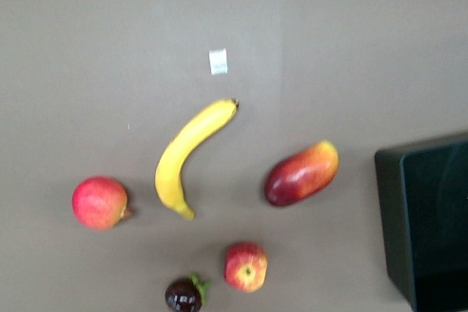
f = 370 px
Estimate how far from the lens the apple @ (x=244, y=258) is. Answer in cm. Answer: approximately 53.3 centimeters
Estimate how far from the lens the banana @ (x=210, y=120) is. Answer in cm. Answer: approximately 51.5 centimeters
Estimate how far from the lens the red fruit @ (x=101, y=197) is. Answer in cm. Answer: approximately 51.4 centimeters
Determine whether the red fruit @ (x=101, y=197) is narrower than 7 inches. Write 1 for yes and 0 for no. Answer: 1
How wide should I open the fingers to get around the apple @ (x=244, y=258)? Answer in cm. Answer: approximately 6.1 centimeters
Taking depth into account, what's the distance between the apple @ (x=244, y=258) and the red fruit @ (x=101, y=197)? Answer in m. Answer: approximately 0.221 meters
